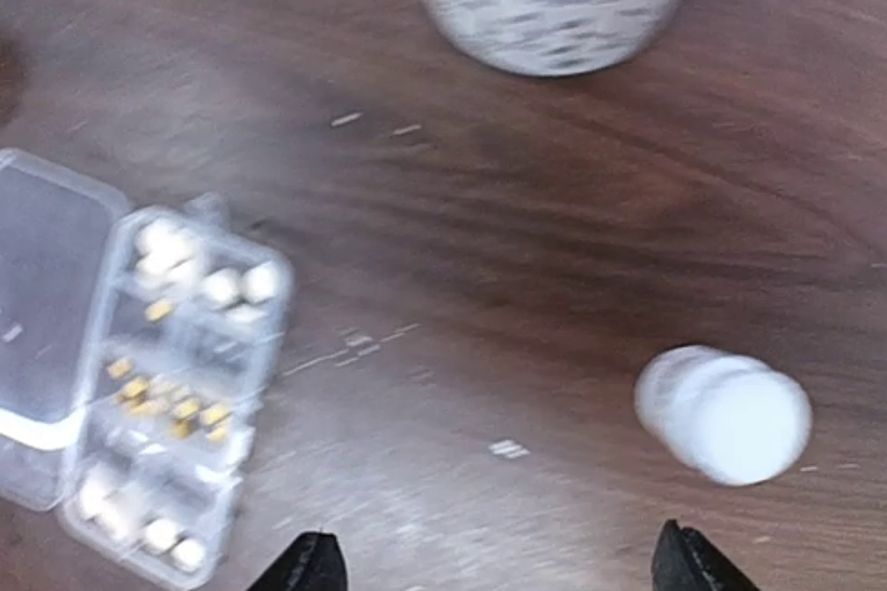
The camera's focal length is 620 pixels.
Q1. If the pill box near (99,388) were shoved to the left across the picture, would it head toward the middle or the edge?
A1. the edge

Q2. Is the gripper's left side, from the camera's view, the side facing the white bottle near (731,419)?
A2. no

